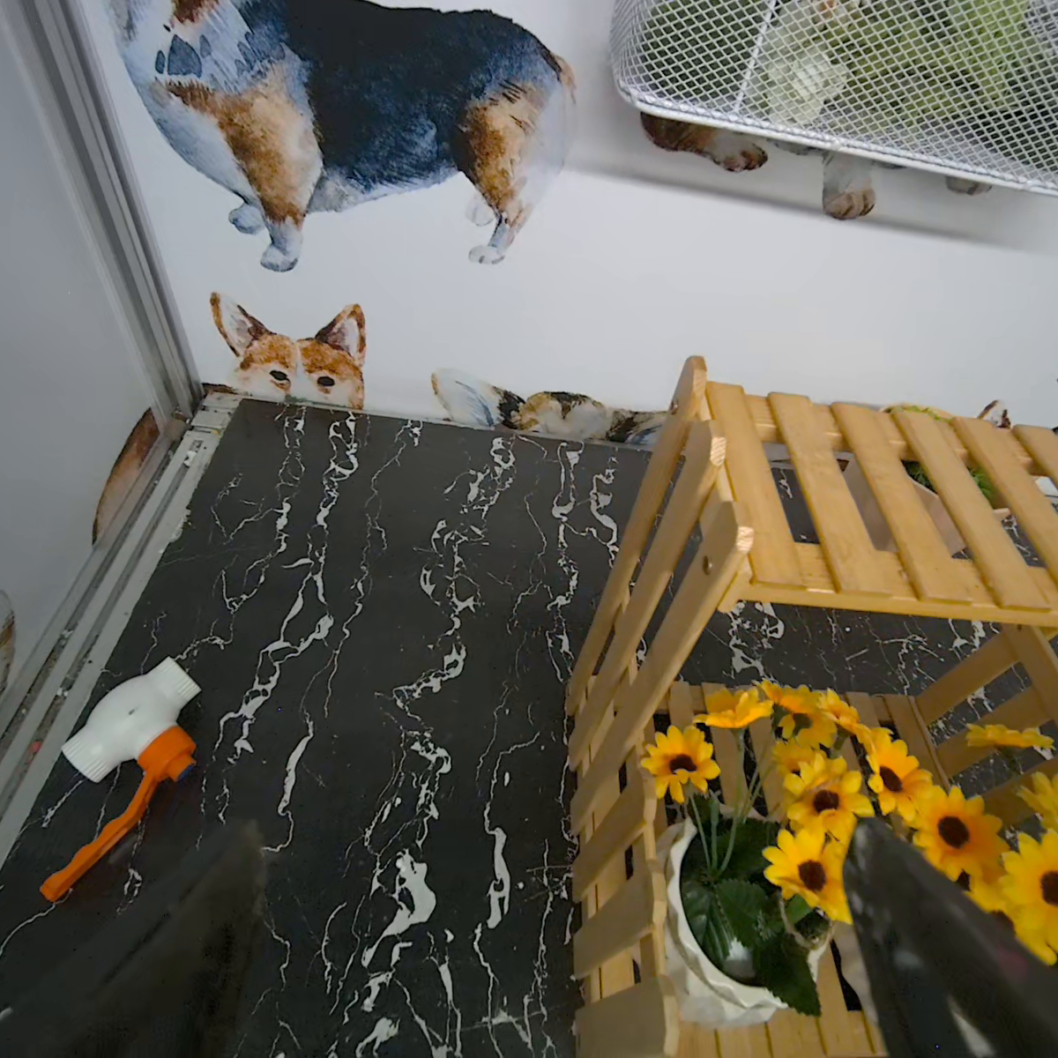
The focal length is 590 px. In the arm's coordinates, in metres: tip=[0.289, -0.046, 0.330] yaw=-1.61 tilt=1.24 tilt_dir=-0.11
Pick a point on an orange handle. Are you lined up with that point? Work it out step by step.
Orange handle: at (166, 758)
Spot straight below the gripper: (449, 1039)
Error right in the picture ~ -0.189 m
Error up in the picture ~ 0.121 m
Picture right, in the arm's axes = (cos(yaw), sin(yaw)) = (cos(-1.61), sin(-1.61)) = (-0.039, -0.999)
Picture up, in the arm's axes = (-sin(yaw), cos(yaw)) = (0.999, -0.039)
Move = error right * picture right + error up * picture up = -0.189 * (-0.039, -0.999) + 0.121 * (0.999, -0.039) = (0.128, 0.184) m
New position = tip + move = (0.289, -0.046) + (0.128, 0.184) = (0.417, 0.138) m
Length of the move = sqrt(0.128**2 + 0.184**2) = 0.224 m
Lined up (within 0.02 m)? 0.224 >= 0.02, so no
